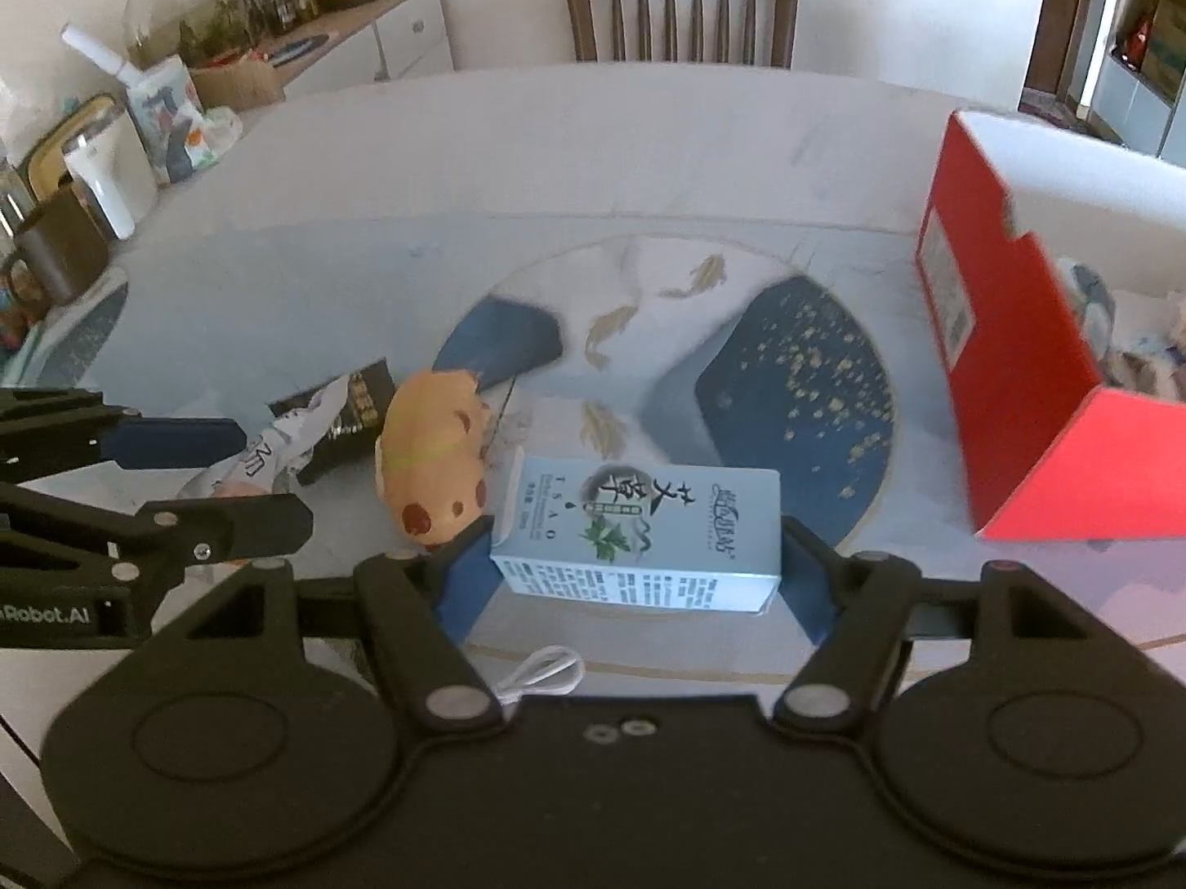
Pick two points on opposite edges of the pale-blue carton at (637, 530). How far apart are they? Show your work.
True size ≈ 3.2 cm
Endpoints: (631, 605), (643, 466)
Size in pixels = √((643 - 631)² + (605 - 466)²) = 140 px
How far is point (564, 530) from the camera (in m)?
0.127
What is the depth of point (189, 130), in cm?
52.8
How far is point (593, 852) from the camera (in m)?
0.038
